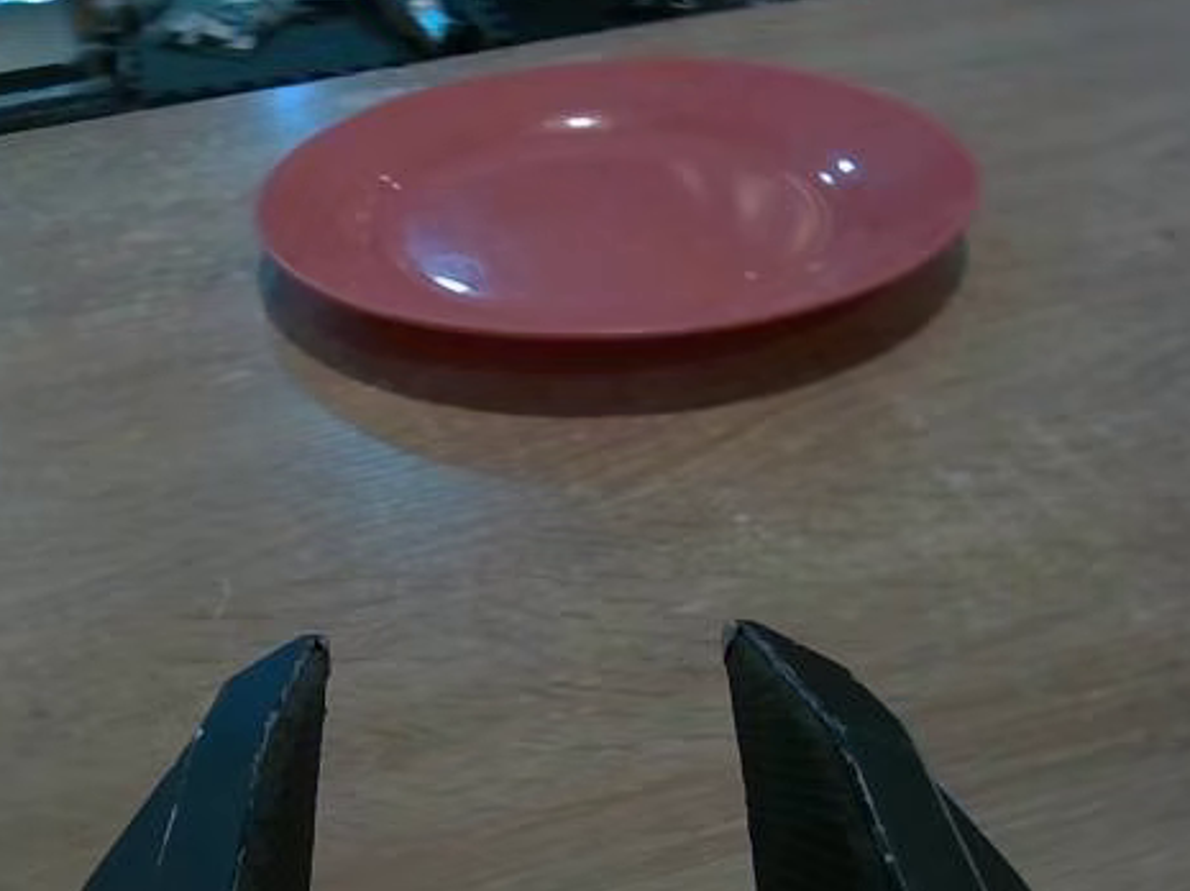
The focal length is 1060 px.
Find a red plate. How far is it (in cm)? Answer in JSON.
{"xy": [656, 198], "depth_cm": 34.5}
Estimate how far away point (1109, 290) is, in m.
0.273
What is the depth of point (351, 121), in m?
0.382
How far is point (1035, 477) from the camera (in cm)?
21.6
